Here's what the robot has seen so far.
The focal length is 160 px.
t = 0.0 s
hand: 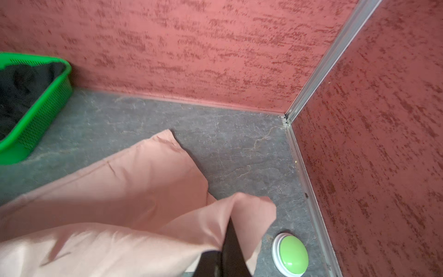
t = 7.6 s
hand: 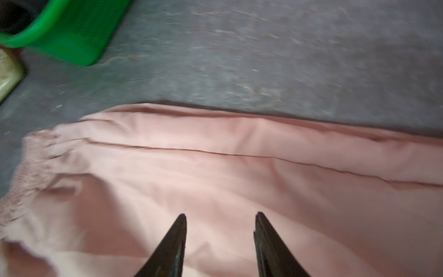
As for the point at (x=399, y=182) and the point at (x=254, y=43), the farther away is the point at (x=254, y=43).
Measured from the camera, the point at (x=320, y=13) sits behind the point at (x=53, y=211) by 56mm.
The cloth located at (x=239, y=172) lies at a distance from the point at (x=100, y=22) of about 358mm.
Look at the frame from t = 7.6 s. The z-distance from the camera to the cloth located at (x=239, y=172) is 170mm.
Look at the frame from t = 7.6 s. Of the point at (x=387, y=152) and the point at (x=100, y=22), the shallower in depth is the point at (x=387, y=152).
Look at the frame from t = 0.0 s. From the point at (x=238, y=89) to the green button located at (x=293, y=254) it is 524mm.
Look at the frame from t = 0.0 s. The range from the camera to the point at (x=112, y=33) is 482mm.
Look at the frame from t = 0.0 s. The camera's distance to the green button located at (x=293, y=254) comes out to 370mm.
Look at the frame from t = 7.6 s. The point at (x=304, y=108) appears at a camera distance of 194mm.
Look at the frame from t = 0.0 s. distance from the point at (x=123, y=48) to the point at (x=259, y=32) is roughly 446mm
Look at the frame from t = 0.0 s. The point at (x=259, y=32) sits 479mm from the camera.
